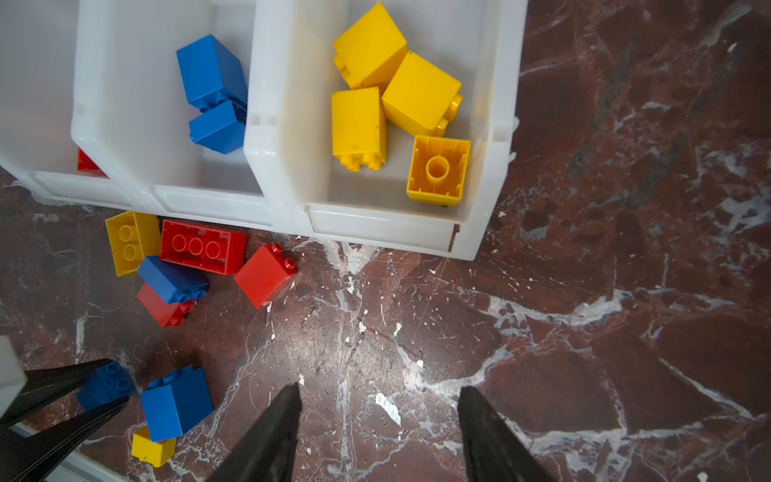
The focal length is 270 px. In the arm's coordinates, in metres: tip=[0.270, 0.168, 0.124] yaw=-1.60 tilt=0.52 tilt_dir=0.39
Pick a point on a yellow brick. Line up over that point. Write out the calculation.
Yellow brick: at (421, 99)
Where the gripper would land: (407, 313)
Error right in the image ≈ 0.013 m
Error up in the image ≈ 0.132 m
Image right, in the arm's axes = (cos(yaw), sin(yaw)) = (cos(-1.60), sin(-1.60)) = (-0.029, -1.000)
Image up, in the arm's axes = (-sin(yaw), cos(yaw)) = (1.000, -0.029)
Move = error right × image right + error up × image up = 0.013 × (-0.029, -1.000) + 0.132 × (1.000, -0.029) = (0.132, -0.017) m
New position = tip + move = (0.270, 0.168) + (0.132, -0.017) = (0.402, 0.151) m
Length of the move = √(0.132² + (-0.017)²) = 0.133 m
Lined up before moving (within 0.02 m)? 0.133 ≥ 0.02, so no
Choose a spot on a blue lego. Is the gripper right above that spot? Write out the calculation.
Blue lego: at (175, 397)
Where the gripper would land: (407, 313)
Error right in the image ≈ -0.179 m
Error up in the image ≈ -0.064 m
Image right, in the arm's axes = (cos(yaw), sin(yaw)) = (cos(-1.60), sin(-1.60)) = (-0.029, -1.000)
Image up, in the arm's axes = (-sin(yaw), cos(yaw)) = (1.000, -0.029)
Move = error right × image right + error up × image up = -0.179 × (-0.029, -1.000) + (-0.064) × (1.000, -0.029) = (-0.059, 0.181) m
New position = tip + move = (0.270, 0.168) + (-0.059, 0.181) = (0.211, 0.349) m
Length of the move = √((-0.059)² + 0.181²) = 0.190 m
Lined up (within 0.02 m)? 0.190 ≥ 0.02, so no
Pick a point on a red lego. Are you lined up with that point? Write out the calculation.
Red lego: at (204, 248)
Where the gripper would land: (407, 313)
Error right in the image ≈ -0.159 m
Error up in the image ≈ 0.045 m
Image right, in the arm's axes = (cos(yaw), sin(yaw)) = (cos(-1.60), sin(-1.60)) = (-0.029, -1.000)
Image up, in the arm's axes = (-sin(yaw), cos(yaw)) = (1.000, -0.029)
Move = error right × image right + error up × image up = -0.159 × (-0.029, -1.000) + 0.045 × (1.000, -0.029) = (0.050, 0.158) m
New position = tip + move = (0.270, 0.168) + (0.050, 0.158) = (0.320, 0.326) m
Length of the move = √(0.050² + 0.158²) = 0.166 m
Lined up (within 0.02 m)? 0.166 ≥ 0.02, so no
